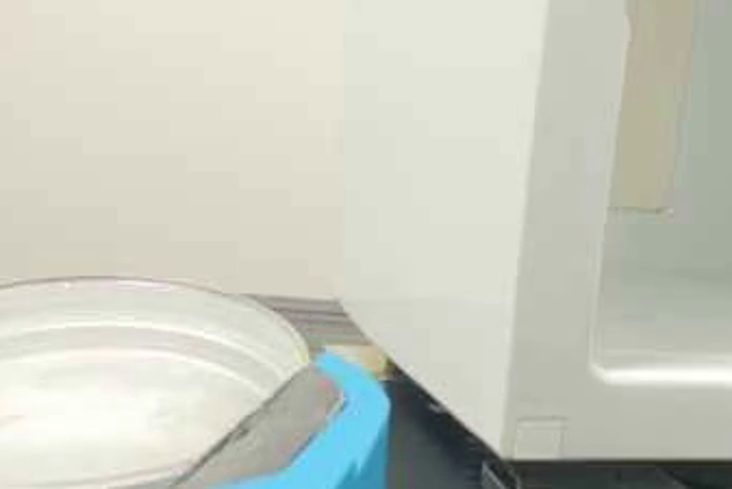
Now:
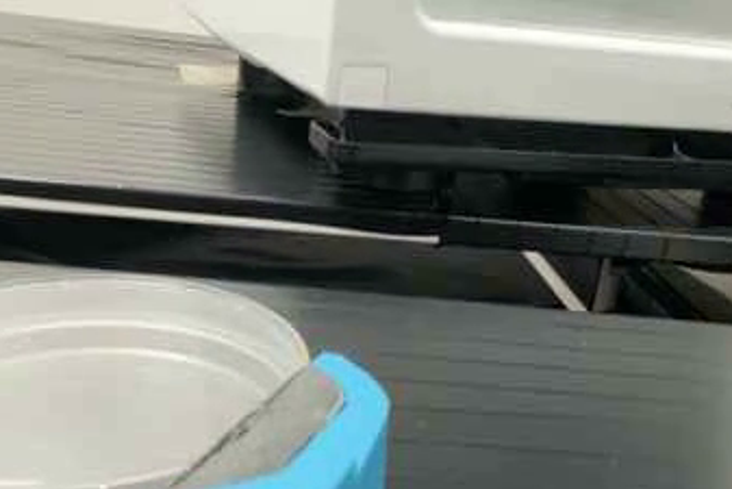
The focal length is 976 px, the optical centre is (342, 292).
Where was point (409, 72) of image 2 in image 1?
[583, 422]
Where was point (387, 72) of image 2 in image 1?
[561, 424]
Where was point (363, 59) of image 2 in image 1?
[539, 414]
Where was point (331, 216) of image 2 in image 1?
out of view
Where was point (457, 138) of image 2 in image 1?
[637, 482]
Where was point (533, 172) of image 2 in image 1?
out of view
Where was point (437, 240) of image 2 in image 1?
out of view
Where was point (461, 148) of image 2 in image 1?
out of view
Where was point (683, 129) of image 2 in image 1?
out of view
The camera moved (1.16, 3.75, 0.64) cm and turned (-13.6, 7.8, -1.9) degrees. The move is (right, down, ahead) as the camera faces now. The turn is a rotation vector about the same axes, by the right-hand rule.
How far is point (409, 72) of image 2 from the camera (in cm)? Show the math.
Match in image 1: (583, 422)
Lens distortion: small
With the camera's turn undone = (583, 422) rotated by (13.6, -7.8, 1.9) degrees = (444, 194)
Parallax in y = 194 - 72 = 122 px
Pixels from centre = 194 - 292 = -98 px
Depth = (focal length · move down - pixels from centre · move ahead) / parallax = (976 · 3.75 - (-98) · 0.64) / 122 = (3660 - (-62.72)) / 122 = 3722.72 / 122 = 30.5 cm
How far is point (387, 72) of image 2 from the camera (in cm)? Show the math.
Match in image 1: (561, 424)
Lens distortion: small
With the camera's turn undone = (561, 424) rotated by (13.6, -7.8, 1.9) degrees = (423, 195)
Parallax in y = 195 - 72 = 123 px
Pixels from centre = 195 - 292 = -97 px
Depth = (focal length · move down - pixels from centre · move ahead) / parallax = (976 · 3.75 - (-97) · 0.64) / 123 = (3660 - (-62.08)) / 123 = 3722.08 / 123 = 30.3 cm
